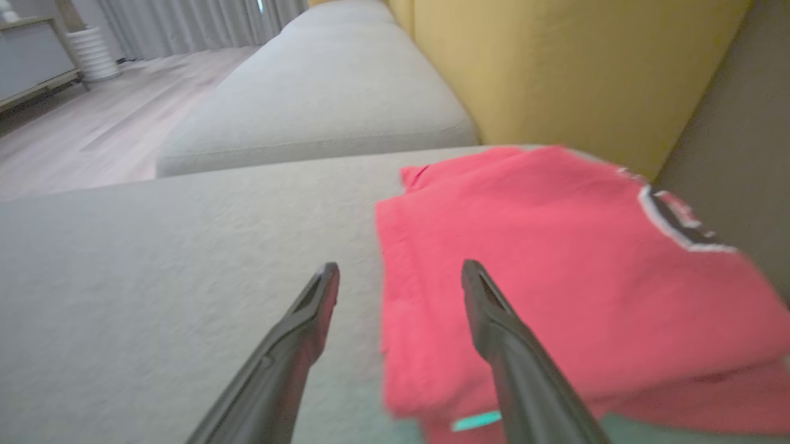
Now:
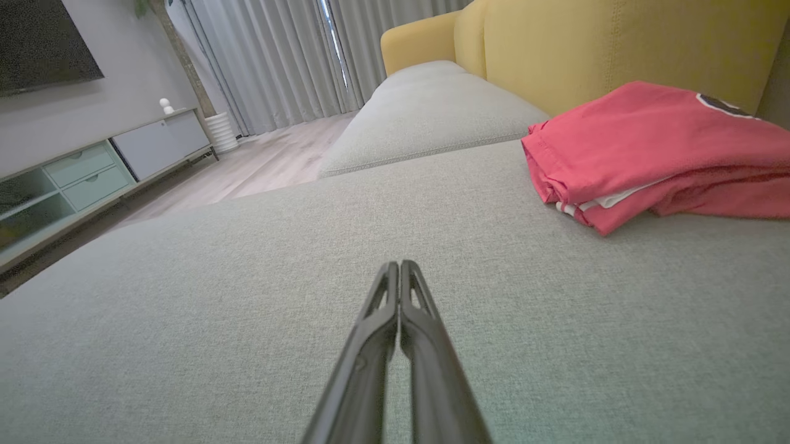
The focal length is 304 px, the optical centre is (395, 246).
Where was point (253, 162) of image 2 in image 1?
[133, 99]
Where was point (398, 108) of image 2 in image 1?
[289, 66]
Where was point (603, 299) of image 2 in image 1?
out of view
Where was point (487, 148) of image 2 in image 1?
[358, 174]
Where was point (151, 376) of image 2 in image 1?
out of view
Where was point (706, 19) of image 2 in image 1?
[655, 22]
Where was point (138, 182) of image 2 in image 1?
out of view
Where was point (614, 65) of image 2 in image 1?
[540, 63]
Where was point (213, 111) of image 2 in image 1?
[81, 24]
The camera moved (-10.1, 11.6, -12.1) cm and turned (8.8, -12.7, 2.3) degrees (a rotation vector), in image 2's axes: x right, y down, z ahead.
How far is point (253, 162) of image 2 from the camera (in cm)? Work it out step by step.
Match in image 1: (133, 99)
Lens distortion: too large to triangulate
Depth by eye ≈ 246.6 cm
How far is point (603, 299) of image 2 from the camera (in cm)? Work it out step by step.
Match in image 1: out of view, so can't triangulate
Depth by eye ≈ 18.4 cm
